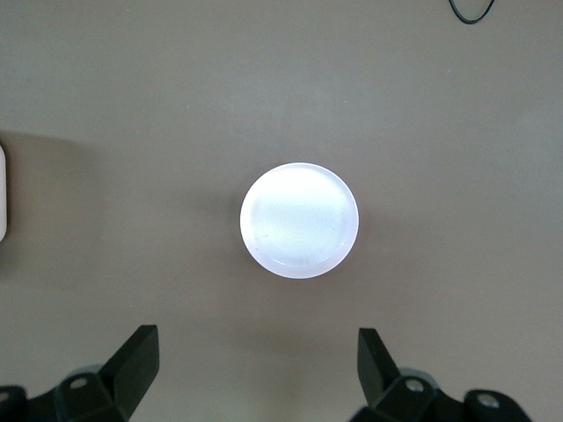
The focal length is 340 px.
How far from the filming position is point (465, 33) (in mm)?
495

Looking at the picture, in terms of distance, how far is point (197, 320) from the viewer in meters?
0.59

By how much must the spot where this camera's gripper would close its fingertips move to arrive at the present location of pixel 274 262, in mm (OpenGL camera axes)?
(-5, -21, -390)

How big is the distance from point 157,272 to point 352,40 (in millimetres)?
480

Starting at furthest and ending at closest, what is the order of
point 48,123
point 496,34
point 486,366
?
point 486,366
point 48,123
point 496,34

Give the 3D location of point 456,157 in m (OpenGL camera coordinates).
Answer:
(0.269, 0.085, -0.527)

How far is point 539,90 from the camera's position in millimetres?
506

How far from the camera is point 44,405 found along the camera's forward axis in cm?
10.3

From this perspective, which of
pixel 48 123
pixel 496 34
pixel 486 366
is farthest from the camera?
pixel 486 366

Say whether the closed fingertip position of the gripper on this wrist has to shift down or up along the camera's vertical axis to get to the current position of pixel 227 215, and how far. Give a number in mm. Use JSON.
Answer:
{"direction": "up", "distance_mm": 54}

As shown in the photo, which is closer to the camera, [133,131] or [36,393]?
[133,131]

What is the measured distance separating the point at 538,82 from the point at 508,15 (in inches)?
4.25

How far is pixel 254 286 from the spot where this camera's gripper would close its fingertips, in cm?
41.5

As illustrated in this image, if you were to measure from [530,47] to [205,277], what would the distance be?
0.61m

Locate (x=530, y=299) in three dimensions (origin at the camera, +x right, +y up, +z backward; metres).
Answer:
(0.414, -0.146, -0.564)

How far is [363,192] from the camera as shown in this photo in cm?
54.0

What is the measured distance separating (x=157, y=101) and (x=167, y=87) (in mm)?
27

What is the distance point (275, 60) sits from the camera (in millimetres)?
508

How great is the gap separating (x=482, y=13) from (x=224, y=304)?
599 mm

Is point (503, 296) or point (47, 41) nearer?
point (47, 41)

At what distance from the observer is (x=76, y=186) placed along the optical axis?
55.0cm

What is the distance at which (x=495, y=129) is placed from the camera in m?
0.52

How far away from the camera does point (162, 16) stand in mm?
501

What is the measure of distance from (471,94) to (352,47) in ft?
0.63

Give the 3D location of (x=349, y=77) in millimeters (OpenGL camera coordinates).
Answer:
(99, 203, -510)

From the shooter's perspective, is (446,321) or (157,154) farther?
(446,321)

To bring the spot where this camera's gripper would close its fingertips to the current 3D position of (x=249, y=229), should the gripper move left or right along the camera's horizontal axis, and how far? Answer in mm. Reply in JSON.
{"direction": "left", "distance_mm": 44}
